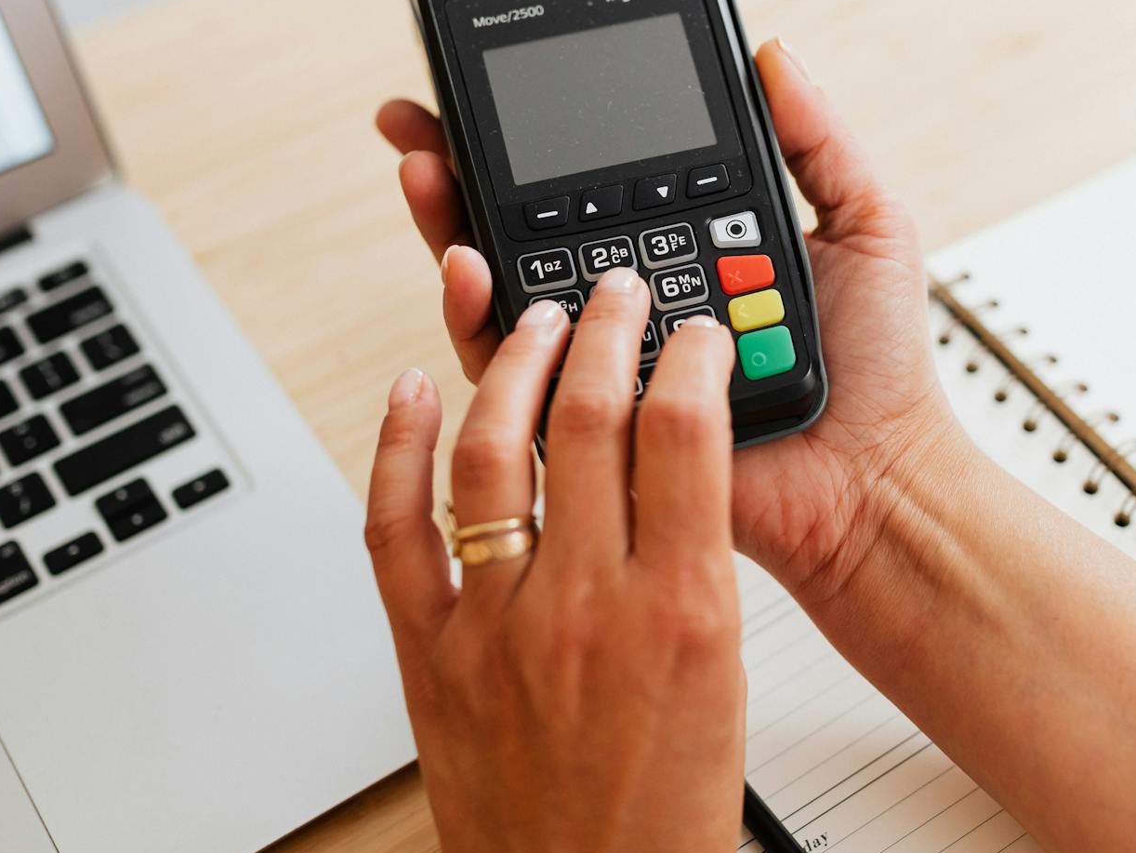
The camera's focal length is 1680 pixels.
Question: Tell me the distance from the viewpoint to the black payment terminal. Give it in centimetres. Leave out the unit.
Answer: 43.5

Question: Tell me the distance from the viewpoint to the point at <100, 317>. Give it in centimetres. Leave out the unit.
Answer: 48.3

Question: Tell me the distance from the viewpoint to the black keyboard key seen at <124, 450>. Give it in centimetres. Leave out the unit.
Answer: 45.7

